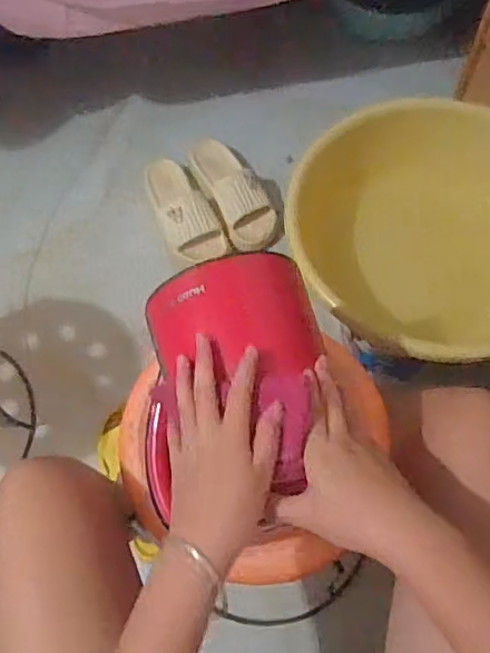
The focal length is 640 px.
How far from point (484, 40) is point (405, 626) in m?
0.92

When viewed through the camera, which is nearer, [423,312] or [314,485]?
[314,485]

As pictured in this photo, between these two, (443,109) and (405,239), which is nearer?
(443,109)

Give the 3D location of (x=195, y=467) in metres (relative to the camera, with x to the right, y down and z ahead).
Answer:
(-0.038, 0.106, 0.480)

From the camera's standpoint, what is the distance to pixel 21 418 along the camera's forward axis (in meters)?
1.10

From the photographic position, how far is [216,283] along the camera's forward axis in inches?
22.34

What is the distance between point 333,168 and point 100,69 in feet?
2.10

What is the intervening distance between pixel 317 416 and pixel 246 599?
604mm

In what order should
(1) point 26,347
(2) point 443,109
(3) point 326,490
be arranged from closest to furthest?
(3) point 326,490 < (2) point 443,109 < (1) point 26,347

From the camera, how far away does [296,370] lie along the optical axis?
1.772 feet

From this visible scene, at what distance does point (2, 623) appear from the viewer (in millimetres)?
531

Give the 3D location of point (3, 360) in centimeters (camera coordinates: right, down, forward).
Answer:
(-44.3, 6.3, 115.7)

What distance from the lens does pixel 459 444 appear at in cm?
58.5

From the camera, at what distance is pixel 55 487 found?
58.2cm

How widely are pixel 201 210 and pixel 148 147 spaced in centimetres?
33.6

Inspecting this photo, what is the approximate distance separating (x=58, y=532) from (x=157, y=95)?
106.5 centimetres

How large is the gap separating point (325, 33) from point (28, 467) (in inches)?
42.27

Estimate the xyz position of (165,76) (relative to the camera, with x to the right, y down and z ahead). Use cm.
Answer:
(-17.3, -54.2, 135.9)

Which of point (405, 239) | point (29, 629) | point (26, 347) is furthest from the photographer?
point (26, 347)

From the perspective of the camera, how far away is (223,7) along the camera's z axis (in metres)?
1.11

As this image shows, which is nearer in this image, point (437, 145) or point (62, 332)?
point (437, 145)

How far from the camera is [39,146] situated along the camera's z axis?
4.461 ft

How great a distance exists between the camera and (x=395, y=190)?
95.0 centimetres
